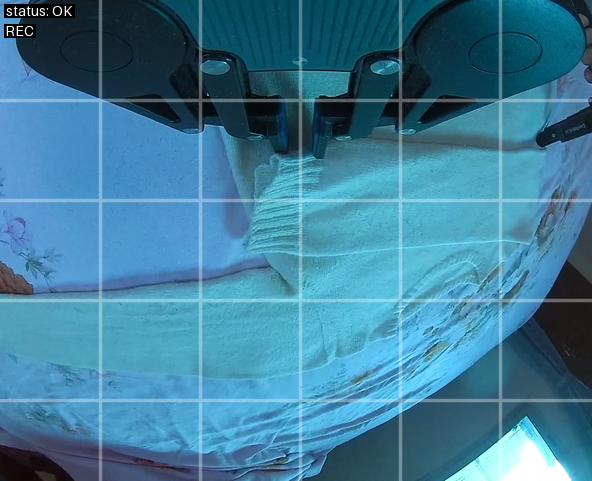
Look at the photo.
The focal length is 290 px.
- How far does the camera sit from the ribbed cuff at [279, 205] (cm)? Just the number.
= 17.1
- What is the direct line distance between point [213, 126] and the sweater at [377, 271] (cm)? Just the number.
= 19.3
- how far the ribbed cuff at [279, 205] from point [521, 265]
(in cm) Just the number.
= 56.5
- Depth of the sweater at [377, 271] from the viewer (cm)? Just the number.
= 26.2
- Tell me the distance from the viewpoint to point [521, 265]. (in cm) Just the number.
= 46.7
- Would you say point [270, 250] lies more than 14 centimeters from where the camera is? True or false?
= true
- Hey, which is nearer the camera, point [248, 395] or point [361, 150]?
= point [361, 150]
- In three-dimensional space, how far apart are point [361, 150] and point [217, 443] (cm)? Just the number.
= 54.0
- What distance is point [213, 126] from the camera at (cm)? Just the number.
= 13.9
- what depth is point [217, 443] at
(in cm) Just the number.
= 42.8
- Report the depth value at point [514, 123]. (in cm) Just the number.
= 21.1
